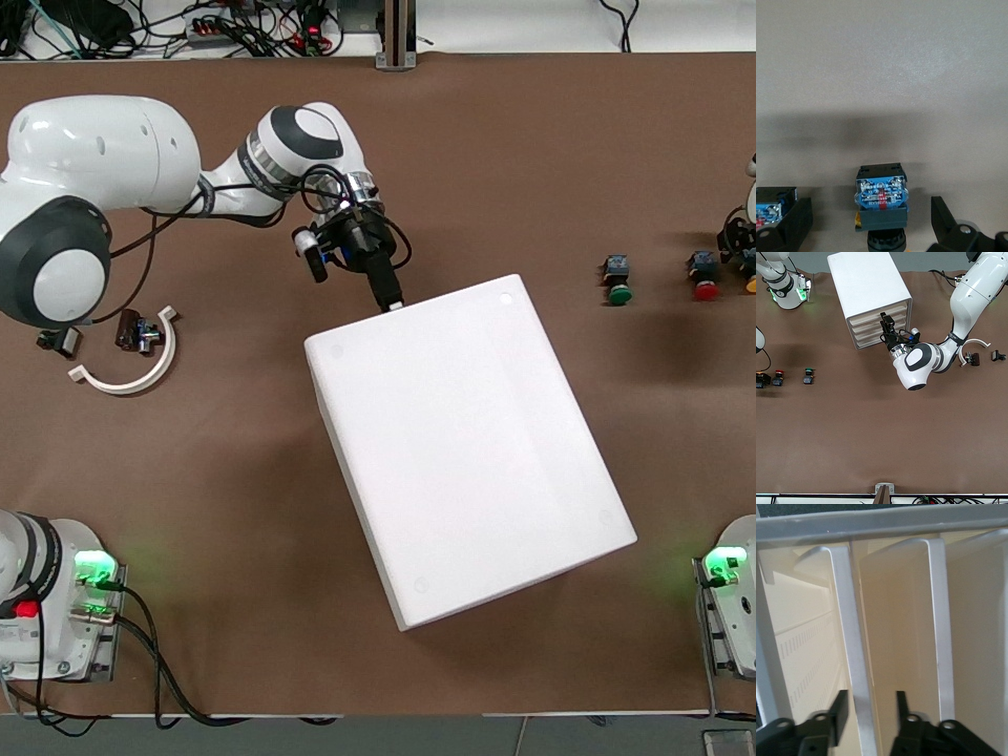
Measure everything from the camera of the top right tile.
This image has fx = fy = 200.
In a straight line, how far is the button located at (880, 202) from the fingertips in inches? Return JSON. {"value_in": 1.0}
